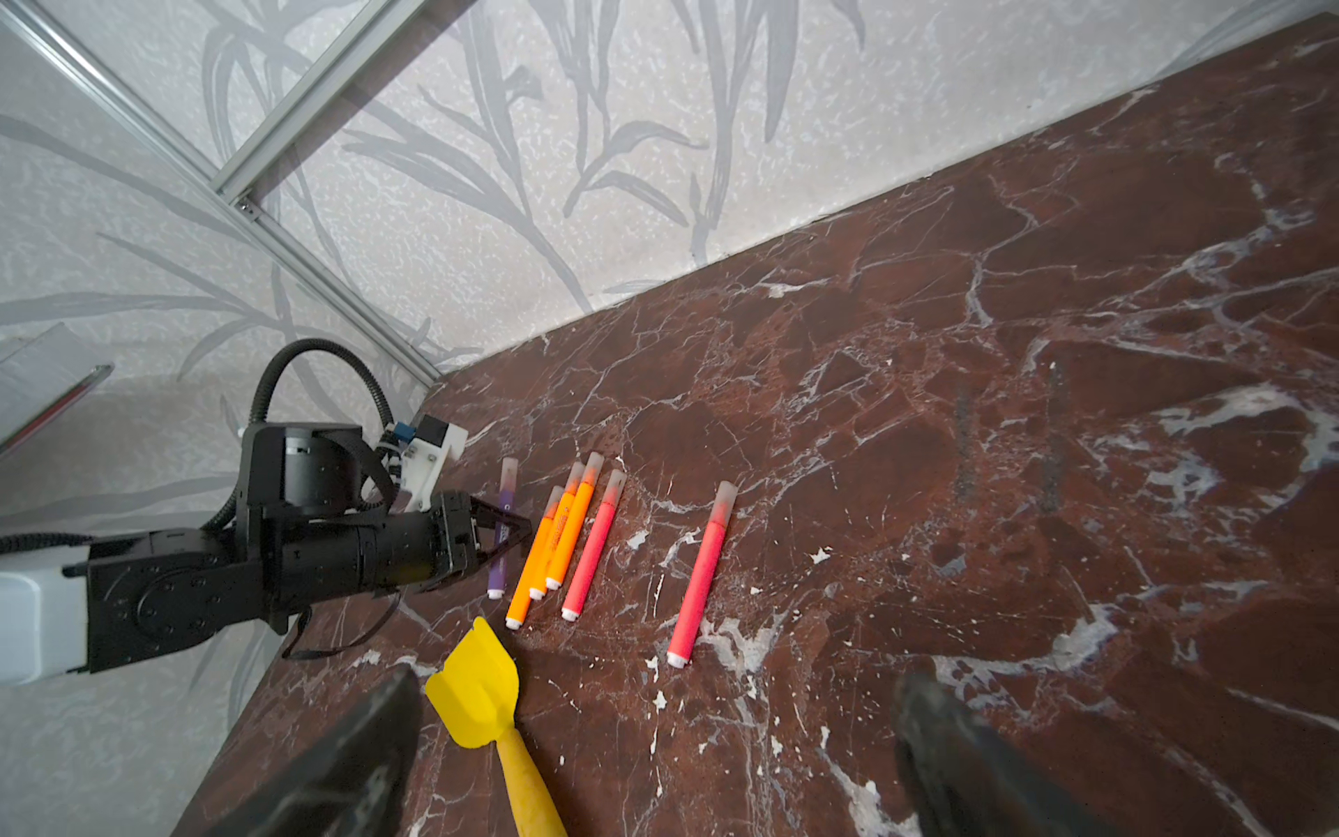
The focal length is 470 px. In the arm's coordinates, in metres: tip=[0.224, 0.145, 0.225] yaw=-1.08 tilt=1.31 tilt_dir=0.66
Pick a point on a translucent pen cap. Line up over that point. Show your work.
Translucent pen cap: pixel (727, 492)
Going straight down, the gripper lands at: (884, 828)
Error right in the image: about -0.050 m
Error up in the image: about 0.200 m
Image right, in the arm's axes = (cos(yaw), sin(yaw)) = (cos(-1.08), sin(-1.08)) = (0.471, -0.882)
Image up, in the arm's axes = (-sin(yaw), cos(yaw)) = (0.882, 0.471)
Move = error right * image right + error up * image up = -0.050 * (0.471, -0.882) + 0.200 * (0.882, 0.471) = (0.153, 0.138) m
Goal = tip + move = (0.224, 0.145) + (0.153, 0.138) = (0.377, 0.283) m
Length of the move = sqrt(0.153^2 + 0.138^2) = 0.206 m
Already lined up (within 0.02 m)? 0.206 >= 0.02, so no
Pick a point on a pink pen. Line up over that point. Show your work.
Pink pen: pixel (694, 600)
Going straight down, the gripper lands at: (884, 828)
Error right in the image: about -0.085 m
Error up in the image: about 0.125 m
Image right, in the arm's axes = (cos(yaw), sin(yaw)) = (cos(-1.08), sin(-1.08)) = (0.471, -0.882)
Image up, in the arm's axes = (-sin(yaw), cos(yaw)) = (0.882, 0.471)
Move = error right * image right + error up * image up = -0.085 * (0.471, -0.882) + 0.125 * (0.882, 0.471) = (0.070, 0.134) m
Goal = tip + move = (0.224, 0.145) + (0.070, 0.134) = (0.294, 0.279) m
Length of the move = sqrt(0.070^2 + 0.134^2) = 0.151 m
Already lined up (within 0.02 m)? 0.151 >= 0.02, so no
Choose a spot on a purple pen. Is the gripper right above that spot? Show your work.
Purple pen: pixel (499, 585)
Going straight down, the gripper lands at: (884, 828)
Error right in the image: about -0.293 m
Error up in the image: about 0.193 m
Image right, in the arm's axes = (cos(yaw), sin(yaw)) = (cos(-1.08), sin(-1.08)) = (0.471, -0.882)
Image up, in the arm's axes = (-sin(yaw), cos(yaw)) = (0.882, 0.471)
Move = error right * image right + error up * image up = -0.293 * (0.471, -0.882) + 0.193 * (0.882, 0.471) = (0.032, 0.349) m
Goal = tip + move = (0.224, 0.145) + (0.032, 0.349) = (0.256, 0.494) m
Length of the move = sqrt(0.032^2 + 0.349^2) = 0.350 m
Lined up (within 0.02 m)? 0.350 >= 0.02, so no
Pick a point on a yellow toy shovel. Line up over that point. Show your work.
Yellow toy shovel: pixel (471, 690)
Going straight down, the gripper lands at: (884, 828)
Error right in the image: about -0.296 m
Error up in the image: about 0.104 m
Image right, in the arm's axes = (cos(yaw), sin(yaw)) = (cos(-1.08), sin(-1.08)) = (0.471, -0.882)
Image up, in the arm's axes = (-sin(yaw), cos(yaw)) = (0.882, 0.471)
Move = error right * image right + error up * image up = -0.296 * (0.471, -0.882) + 0.104 * (0.882, 0.471) = (-0.048, 0.310) m
Goal = tip + move = (0.224, 0.145) + (-0.048, 0.310) = (0.176, 0.455) m
Length of the move = sqrt((-0.048)^2 + 0.310^2) = 0.314 m
Already lined up (within 0.02 m)? 0.314 >= 0.02, so no
